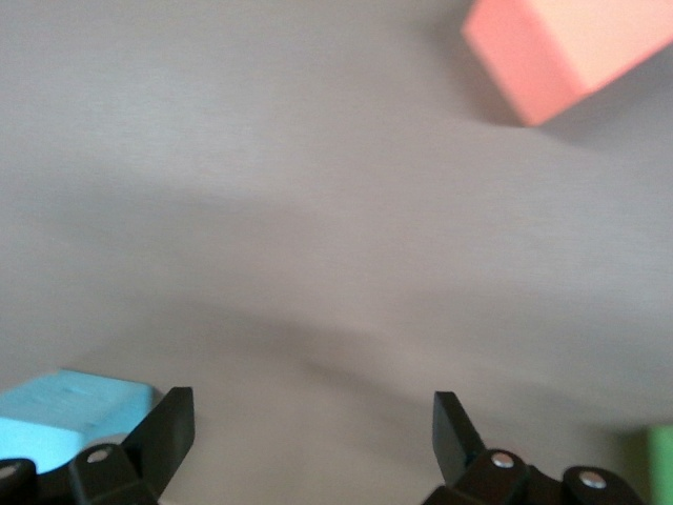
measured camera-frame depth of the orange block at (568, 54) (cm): 15
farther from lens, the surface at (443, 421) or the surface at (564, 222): surface at (564, 222)
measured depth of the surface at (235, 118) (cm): 23
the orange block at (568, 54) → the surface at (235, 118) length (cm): 16
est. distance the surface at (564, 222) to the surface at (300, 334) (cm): 16
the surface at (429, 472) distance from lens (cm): 23
